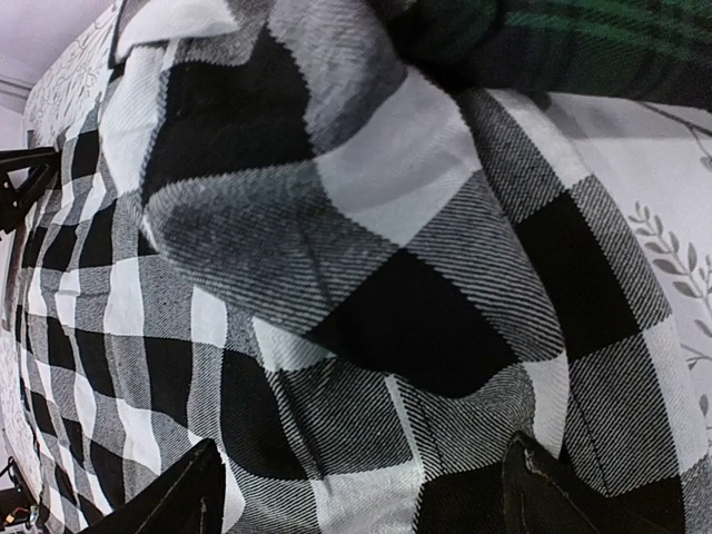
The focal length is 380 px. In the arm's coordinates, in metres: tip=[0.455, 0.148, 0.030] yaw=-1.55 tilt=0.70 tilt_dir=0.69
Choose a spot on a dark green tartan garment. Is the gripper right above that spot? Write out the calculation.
Dark green tartan garment: pixel (626, 49)
Where the gripper would land: (367, 455)
Gap right in the image ≈ 0.071 m
Gap up in the image ≈ 0.091 m
Image right, in the arm's axes = (cos(yaw), sin(yaw)) = (cos(-1.55), sin(-1.55)) = (0.021, -1.000)
Image up, in the arm's axes = (-sin(yaw), cos(yaw)) = (1.000, 0.021)
Move = gap right × image right + gap up × image up = 0.071 × (0.021, -1.000) + 0.091 × (1.000, 0.021) = (0.092, -0.069) m
Goal = tip + move = (0.455, 0.148) + (0.092, -0.069) = (0.547, 0.079) m
Distance to move = √(0.092² + (-0.069)²) = 0.115 m
Lined up (within 0.02 m)? 0.115 ≥ 0.02, so no
